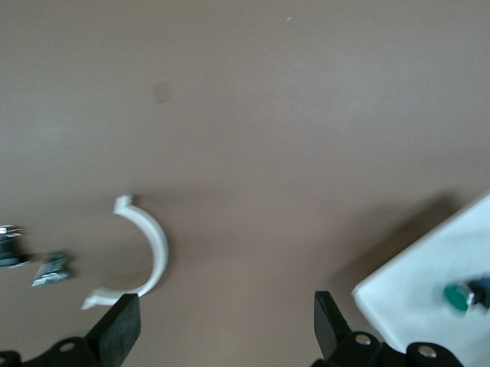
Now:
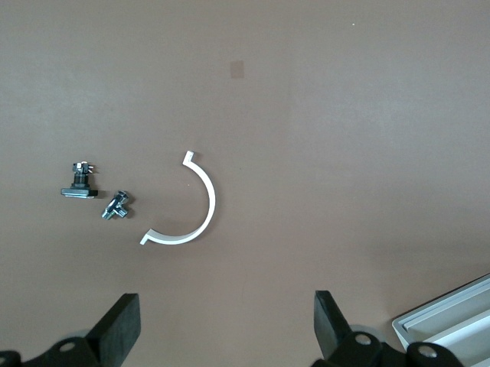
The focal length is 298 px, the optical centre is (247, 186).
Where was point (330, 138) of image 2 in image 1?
[283, 153]
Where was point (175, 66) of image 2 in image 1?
[90, 100]
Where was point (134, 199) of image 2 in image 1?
[73, 256]
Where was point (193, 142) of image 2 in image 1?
[128, 183]
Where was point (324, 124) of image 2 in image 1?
[274, 139]
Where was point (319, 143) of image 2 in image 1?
[272, 161]
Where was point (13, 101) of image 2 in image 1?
out of view
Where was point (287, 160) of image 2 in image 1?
[239, 186]
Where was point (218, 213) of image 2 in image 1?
[172, 256]
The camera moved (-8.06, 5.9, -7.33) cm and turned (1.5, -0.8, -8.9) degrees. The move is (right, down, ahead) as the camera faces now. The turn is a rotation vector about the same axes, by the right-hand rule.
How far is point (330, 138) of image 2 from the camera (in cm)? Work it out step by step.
Match in image 1: (283, 153)
Lens distortion: small
With the camera's turn undone = (283, 153) rotated by (-1.5, 0.8, 8.9) degrees = (291, 167)
Shift in x = 291 − 330 = -39 px
Pixels from centre = 291 − 247 = 44 px
Depth = (focal length × move right − pixels from centre × move ahead) ÷ shift = (298 × (-8.06) − 44 × (-7.33)) ÷ (-39) = (-2401.88 − (-322.52)) ÷ (-39) = -2079.36 ÷ (-39) = 53.3 cm
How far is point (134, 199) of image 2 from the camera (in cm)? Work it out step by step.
Match in image 1: (73, 256)
Lens distortion: small
With the camera's turn undone = (73, 256) rotated by (-1.5, 0.8, 8.9) degrees = (68, 236)
Shift in x = 68 − 134 = -66 px
Pixels from centre = 68 − 247 = -179 px
Depth = (focal length × move right − pixels from centre × move ahead) ÷ shift = (298 × (-8.06) − (-179) × (-7.33)) ÷ (-66) = (-2401.88 − 1312.07) ÷ (-66) = -3713.95 ÷ (-66) = 56.3 cm
